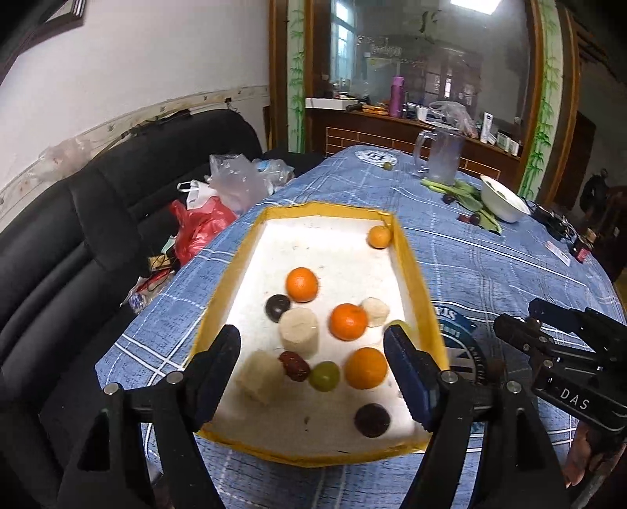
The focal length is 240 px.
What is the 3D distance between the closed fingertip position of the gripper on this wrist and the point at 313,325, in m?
0.068

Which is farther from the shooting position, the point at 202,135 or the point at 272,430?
the point at 202,135

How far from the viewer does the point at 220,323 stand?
0.677 feet

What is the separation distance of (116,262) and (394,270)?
0.816m

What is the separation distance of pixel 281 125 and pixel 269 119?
0.577 feet

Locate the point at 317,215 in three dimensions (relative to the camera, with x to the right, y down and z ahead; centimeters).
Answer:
(0.6, -6.8, 33.4)

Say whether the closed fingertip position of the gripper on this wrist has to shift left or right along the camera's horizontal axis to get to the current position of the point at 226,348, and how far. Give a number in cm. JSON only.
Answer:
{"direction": "left", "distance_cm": 3.6}

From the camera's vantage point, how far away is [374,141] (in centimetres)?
111.0

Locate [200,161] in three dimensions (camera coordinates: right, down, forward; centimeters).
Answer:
(-50.4, -45.9, 92.4)

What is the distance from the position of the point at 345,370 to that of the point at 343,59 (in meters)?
1.587

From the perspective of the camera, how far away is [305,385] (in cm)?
18.1

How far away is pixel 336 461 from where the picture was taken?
0.351 feet

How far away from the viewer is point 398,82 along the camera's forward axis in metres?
0.871

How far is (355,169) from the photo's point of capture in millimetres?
545

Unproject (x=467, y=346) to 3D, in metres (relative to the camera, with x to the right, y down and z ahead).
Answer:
(0.166, 0.089, 0.209)

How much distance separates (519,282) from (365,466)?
344 millimetres

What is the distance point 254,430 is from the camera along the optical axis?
5.79 inches

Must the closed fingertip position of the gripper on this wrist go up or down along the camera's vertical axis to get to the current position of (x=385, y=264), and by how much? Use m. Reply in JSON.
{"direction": "up", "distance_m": 0.034}

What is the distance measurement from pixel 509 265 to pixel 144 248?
0.992 m

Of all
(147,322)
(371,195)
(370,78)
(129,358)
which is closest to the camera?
(129,358)

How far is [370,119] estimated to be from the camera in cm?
104.5

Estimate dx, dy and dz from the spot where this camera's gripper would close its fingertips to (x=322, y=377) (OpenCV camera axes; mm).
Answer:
(8, 53, 40)

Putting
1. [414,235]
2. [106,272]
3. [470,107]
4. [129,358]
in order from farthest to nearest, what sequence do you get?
1. [470,107]
2. [106,272]
3. [414,235]
4. [129,358]

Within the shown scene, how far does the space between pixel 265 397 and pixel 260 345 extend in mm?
55

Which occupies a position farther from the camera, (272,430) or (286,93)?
(286,93)

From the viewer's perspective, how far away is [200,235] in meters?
0.638
